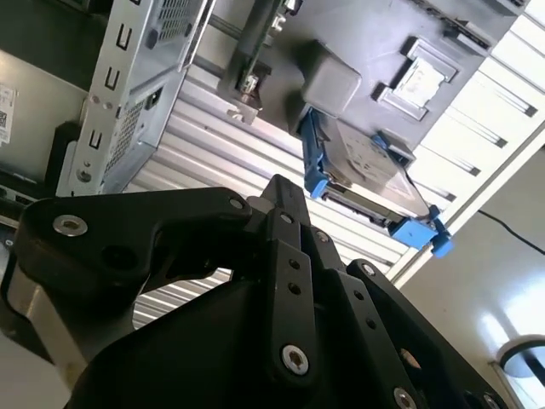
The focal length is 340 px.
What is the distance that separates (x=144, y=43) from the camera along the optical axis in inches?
6.69

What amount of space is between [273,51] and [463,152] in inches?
9.39

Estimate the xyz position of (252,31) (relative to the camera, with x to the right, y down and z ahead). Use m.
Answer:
(-0.018, -0.160, 0.311)

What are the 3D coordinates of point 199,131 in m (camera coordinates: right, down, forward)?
(-0.078, -0.078, 0.364)

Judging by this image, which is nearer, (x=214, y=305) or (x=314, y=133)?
(x=214, y=305)

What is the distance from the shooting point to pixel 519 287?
5.305 ft

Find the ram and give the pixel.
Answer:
(259, 38)

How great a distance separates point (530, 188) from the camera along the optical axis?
1290 millimetres

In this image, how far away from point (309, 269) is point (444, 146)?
34.4cm

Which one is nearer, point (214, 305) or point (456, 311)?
point (214, 305)

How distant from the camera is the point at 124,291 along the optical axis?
0.066 metres

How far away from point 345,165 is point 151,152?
0.691 feet

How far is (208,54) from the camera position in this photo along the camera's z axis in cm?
32.5

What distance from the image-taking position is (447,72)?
0.316 metres

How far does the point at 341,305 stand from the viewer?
0.086 m

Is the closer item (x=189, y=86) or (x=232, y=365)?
(x=232, y=365)

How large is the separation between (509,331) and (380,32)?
2.094 m

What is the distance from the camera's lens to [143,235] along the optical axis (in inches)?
3.04
